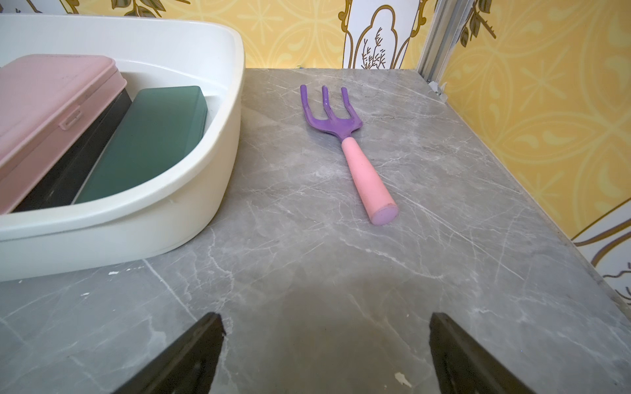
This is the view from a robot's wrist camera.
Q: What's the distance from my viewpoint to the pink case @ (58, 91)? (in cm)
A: I'd estimate 19.7 centimeters.
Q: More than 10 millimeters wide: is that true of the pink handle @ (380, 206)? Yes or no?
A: Yes.
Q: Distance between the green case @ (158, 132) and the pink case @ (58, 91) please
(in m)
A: About 0.082 meters apart.
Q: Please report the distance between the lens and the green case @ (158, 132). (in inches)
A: About 8.6 inches from the camera.
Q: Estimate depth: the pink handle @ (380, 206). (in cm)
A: Somewhere near 19.1 centimeters.
